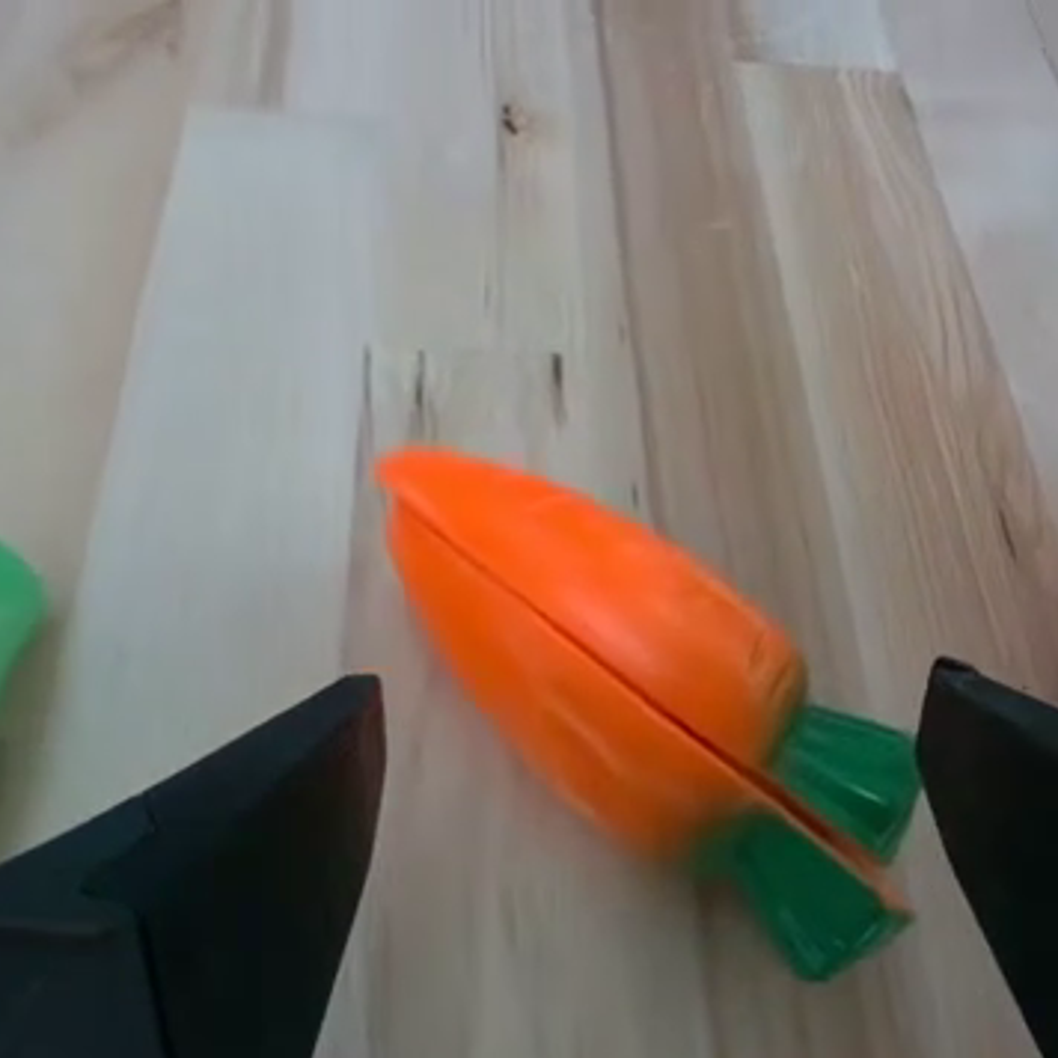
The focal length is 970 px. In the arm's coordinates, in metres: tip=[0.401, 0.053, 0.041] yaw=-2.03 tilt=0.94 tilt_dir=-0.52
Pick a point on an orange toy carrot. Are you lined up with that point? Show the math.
Orange toy carrot: at (637, 679)
Where the gripper would land if lowered vertically: (630, 754)
Gap right in the image ≈ 0.001 m
Gap up in the image ≈ 0.008 m
Image right, in the arm's axes = (cos(yaw), sin(yaw)) = (cos(-2.03), sin(-2.03)) = (-0.443, -0.896)
Image up, in the arm's axes = (-sin(yaw), cos(yaw)) = (0.896, -0.443)
Move = gap right × image right + gap up × image up = 0.001 × (-0.443, -0.896) + 0.008 × (0.896, -0.443) = (0.007, -0.004) m
Goal = tip + move = (0.401, 0.053) + (0.007, -0.004) = (0.408, 0.049) m
Length of the move = √(0.007² + (-0.004)²) = 0.008 m
Lined up (within 0.02 m)? 0.008 < 0.02, so yes
